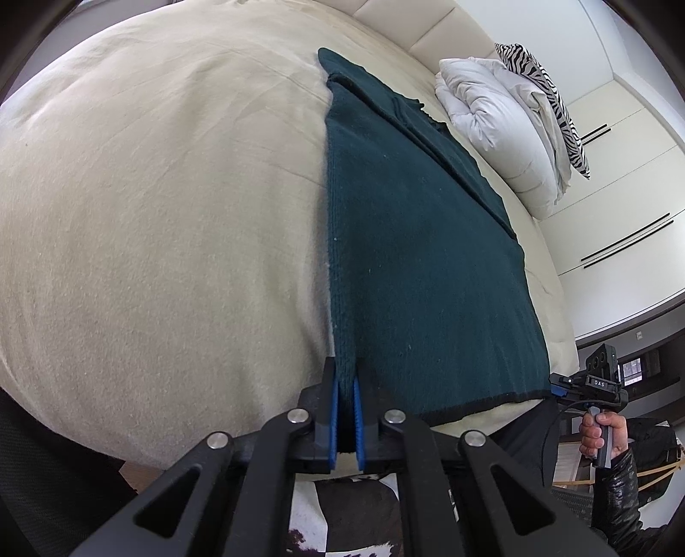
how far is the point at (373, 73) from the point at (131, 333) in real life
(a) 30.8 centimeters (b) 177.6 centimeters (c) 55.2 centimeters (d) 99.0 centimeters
c
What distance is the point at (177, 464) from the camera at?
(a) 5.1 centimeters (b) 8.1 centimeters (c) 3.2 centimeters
a
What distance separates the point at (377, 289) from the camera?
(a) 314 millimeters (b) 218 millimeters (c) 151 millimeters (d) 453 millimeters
c
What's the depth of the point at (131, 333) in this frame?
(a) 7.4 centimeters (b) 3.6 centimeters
a
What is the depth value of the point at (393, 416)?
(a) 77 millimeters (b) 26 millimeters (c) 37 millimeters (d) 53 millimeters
a
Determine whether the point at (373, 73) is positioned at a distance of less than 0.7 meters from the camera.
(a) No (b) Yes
b
